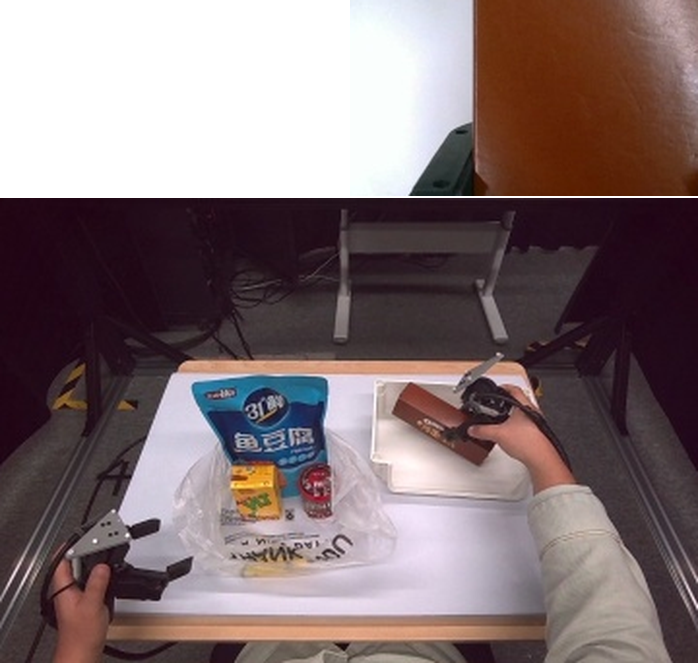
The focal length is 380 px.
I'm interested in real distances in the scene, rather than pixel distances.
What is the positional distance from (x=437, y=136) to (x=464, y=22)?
53mm

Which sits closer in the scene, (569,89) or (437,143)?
(569,89)

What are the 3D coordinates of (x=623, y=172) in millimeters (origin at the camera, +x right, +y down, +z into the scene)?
(20, 15, 77)

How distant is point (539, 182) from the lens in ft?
0.253

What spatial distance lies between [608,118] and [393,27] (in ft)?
0.414

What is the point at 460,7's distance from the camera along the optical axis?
0.580 ft

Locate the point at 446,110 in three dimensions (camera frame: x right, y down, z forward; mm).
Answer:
(-32, 5, 163)

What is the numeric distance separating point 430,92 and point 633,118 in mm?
107

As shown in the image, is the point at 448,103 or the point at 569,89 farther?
the point at 448,103

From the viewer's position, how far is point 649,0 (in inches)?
3.22

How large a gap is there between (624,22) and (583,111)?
2.1 centimetres

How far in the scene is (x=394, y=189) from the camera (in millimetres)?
154

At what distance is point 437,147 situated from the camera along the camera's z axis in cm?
15.9

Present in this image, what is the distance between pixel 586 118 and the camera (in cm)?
7.9

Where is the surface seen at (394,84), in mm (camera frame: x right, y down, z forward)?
(-54, -6, 166)

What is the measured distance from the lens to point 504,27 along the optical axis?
8.2cm

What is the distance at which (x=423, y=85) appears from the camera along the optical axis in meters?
0.166

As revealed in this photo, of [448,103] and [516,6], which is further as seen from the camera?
[448,103]

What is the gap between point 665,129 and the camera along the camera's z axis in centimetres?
7.7

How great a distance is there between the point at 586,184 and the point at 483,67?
0.032 m
